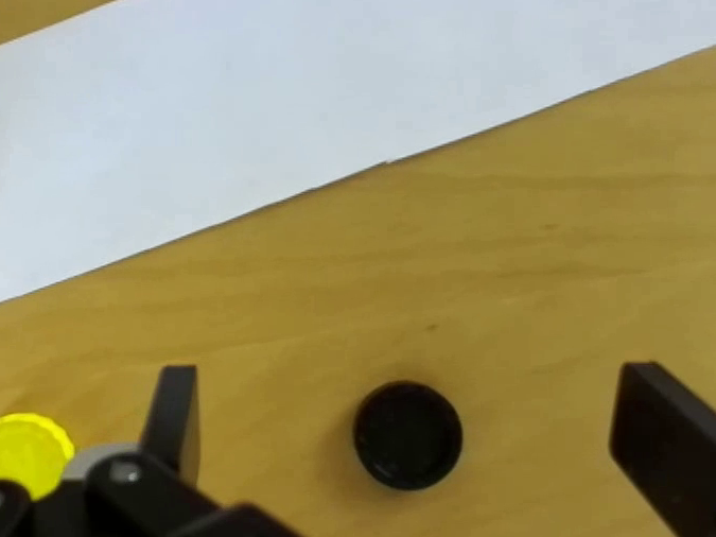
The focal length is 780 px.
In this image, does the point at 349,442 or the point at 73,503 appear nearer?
the point at 73,503

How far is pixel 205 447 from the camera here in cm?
23.0

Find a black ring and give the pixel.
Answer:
(407, 435)

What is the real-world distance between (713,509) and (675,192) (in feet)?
0.425

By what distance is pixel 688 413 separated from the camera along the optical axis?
0.460ft

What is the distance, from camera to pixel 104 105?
0.230 m

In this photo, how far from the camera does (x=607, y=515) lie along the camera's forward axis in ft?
0.781

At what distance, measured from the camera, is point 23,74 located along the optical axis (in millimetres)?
229

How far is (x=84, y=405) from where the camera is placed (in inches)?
8.94

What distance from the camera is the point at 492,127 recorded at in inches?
9.40

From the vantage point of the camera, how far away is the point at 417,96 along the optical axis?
237 millimetres

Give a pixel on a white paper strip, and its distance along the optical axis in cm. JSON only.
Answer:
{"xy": [176, 121], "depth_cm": 23.2}

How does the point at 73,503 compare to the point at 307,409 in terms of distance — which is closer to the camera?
the point at 73,503

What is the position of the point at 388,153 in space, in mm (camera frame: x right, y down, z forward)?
(9, -34, 236)

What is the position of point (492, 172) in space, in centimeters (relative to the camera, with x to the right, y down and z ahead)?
(3.9, -2.8, 23.8)

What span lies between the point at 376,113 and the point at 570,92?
0.057 m

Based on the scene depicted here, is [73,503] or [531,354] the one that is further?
[531,354]

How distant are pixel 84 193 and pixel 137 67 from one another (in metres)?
0.041

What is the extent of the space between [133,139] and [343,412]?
104 mm
